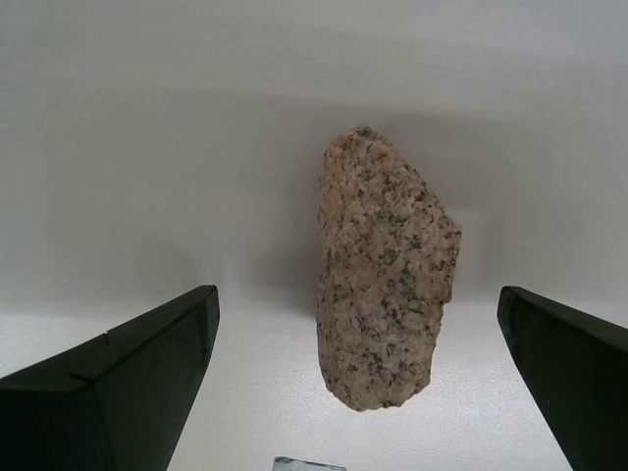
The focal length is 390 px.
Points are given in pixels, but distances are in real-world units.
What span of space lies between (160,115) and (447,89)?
89 millimetres

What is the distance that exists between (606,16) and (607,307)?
9.4 cm

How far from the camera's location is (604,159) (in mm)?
124

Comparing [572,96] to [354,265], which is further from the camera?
[572,96]

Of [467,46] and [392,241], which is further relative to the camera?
[467,46]

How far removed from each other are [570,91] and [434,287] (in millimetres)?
87

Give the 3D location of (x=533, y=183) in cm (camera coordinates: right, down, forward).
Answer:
(6.9, -1.8, 12.5)

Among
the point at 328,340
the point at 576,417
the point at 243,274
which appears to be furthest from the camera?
the point at 243,274

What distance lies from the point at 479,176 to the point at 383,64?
0.05 m

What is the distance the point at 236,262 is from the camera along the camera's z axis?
4.91 inches

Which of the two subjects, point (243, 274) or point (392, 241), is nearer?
point (392, 241)

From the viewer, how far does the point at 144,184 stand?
12.0 cm

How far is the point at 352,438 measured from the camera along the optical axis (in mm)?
135

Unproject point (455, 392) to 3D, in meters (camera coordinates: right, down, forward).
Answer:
(0.047, 0.054, 0.135)

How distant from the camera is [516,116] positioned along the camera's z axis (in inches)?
4.78

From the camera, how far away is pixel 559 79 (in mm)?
121

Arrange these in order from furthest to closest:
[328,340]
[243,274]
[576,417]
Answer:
1. [243,274]
2. [328,340]
3. [576,417]

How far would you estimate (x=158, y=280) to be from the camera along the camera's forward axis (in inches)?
4.90

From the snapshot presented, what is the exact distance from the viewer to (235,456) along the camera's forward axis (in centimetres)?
13.4

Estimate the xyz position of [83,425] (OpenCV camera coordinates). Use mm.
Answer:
(-35, 28, 56)

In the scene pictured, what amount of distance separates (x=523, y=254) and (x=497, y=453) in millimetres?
74

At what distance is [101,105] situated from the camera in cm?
11.7
